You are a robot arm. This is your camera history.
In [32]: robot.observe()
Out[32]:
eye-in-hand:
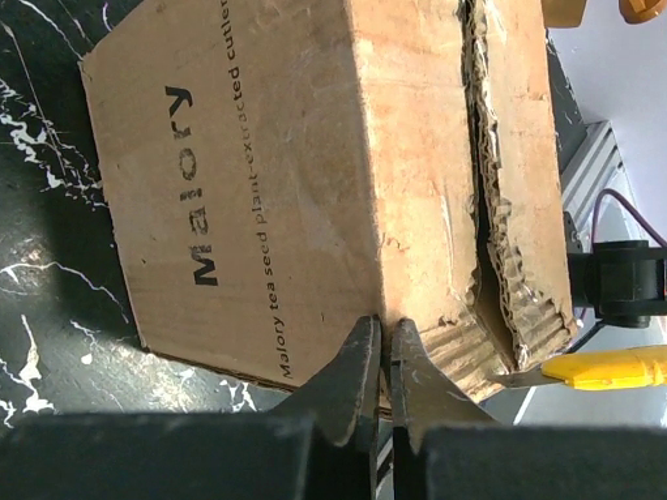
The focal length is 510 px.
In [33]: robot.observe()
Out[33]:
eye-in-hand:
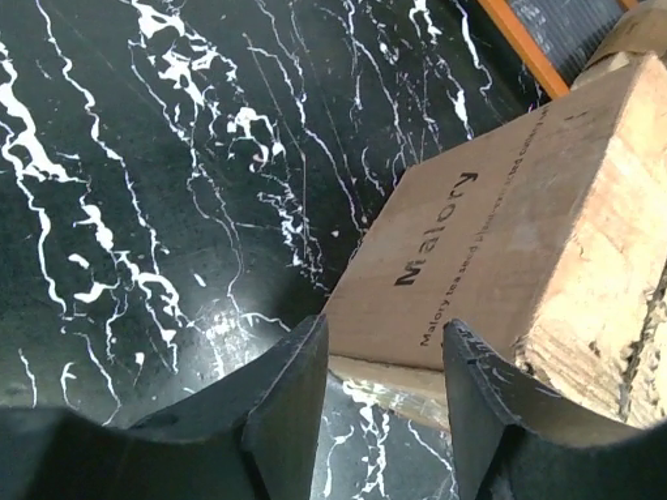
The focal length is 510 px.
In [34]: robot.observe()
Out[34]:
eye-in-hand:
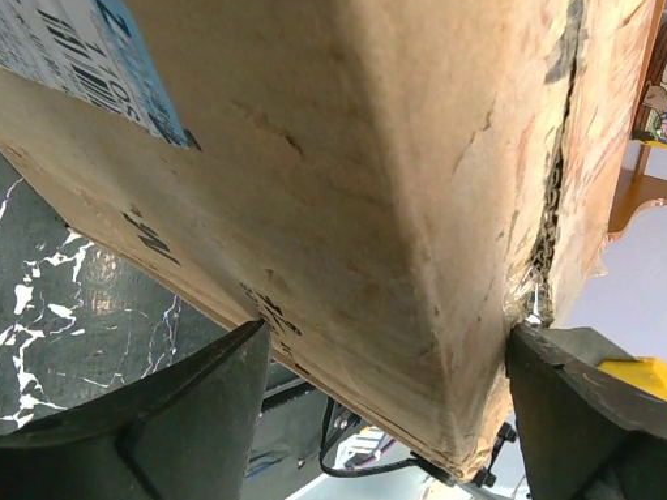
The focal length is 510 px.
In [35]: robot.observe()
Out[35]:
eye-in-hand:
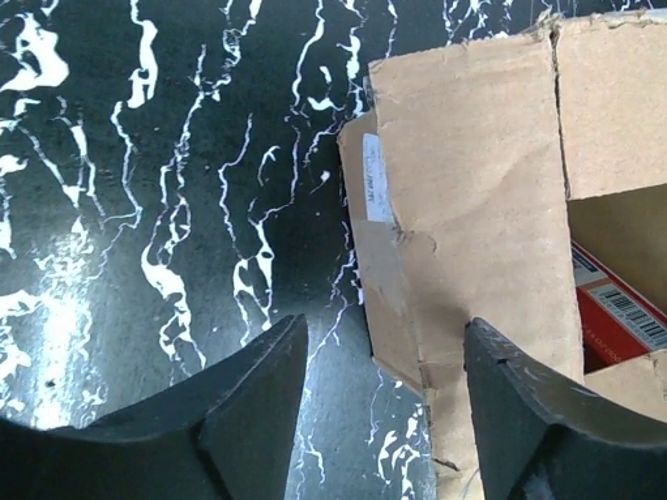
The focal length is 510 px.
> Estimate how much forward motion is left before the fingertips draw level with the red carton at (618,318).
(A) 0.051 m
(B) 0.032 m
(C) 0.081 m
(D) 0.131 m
(A) 0.051 m
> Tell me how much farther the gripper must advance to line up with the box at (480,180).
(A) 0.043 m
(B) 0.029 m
(B) 0.029 m
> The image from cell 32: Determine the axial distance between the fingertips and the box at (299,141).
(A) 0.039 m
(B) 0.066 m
(A) 0.039 m
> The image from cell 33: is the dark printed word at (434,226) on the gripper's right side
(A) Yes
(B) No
(A) Yes
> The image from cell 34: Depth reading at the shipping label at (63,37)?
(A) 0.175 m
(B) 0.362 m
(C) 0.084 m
(C) 0.084 m
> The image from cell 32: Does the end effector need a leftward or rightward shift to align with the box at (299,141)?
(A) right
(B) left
(B) left
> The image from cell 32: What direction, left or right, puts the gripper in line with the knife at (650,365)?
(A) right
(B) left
(A) right
